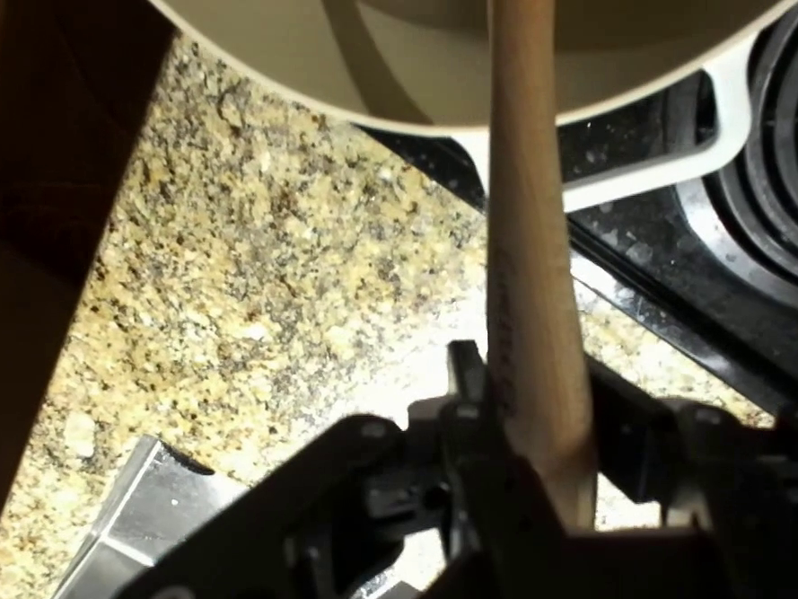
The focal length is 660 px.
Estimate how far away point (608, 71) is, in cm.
19.6
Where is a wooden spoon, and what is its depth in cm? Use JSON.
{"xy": [525, 198], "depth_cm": 14.9}
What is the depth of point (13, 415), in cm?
131.0
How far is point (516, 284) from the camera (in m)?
0.146
